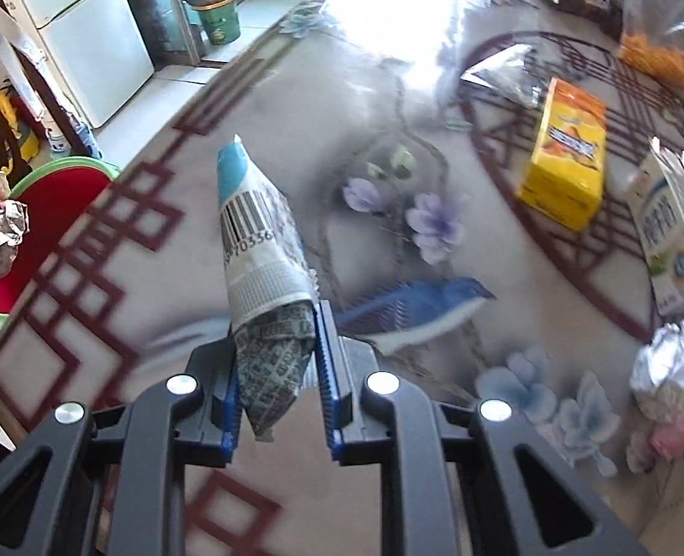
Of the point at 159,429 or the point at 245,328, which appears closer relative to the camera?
the point at 159,429

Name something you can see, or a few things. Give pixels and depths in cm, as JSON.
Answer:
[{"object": "barcoded wrapper", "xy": [261, 251], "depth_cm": 9.8}, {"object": "yellow box", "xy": [568, 154], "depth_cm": 21.7}]

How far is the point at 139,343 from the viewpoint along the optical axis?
0.203 meters

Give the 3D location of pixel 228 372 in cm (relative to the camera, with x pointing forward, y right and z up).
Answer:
(9.0, -2.8, -2.5)

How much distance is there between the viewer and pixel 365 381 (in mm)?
87

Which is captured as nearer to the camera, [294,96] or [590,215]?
[590,215]

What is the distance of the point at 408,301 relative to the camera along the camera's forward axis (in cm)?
21.7

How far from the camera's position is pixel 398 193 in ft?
0.823

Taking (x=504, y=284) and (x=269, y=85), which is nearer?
(x=504, y=284)

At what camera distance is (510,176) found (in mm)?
257

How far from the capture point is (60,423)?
2.31 inches

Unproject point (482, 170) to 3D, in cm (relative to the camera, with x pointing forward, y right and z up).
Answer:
(26.0, 10.8, 7.6)

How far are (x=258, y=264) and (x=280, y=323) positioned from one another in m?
0.017

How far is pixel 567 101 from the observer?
24.6cm

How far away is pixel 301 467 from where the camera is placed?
0.176m

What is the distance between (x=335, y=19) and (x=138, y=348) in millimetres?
412

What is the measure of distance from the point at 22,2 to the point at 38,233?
1246mm

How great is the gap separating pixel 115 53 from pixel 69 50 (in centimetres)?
26.3
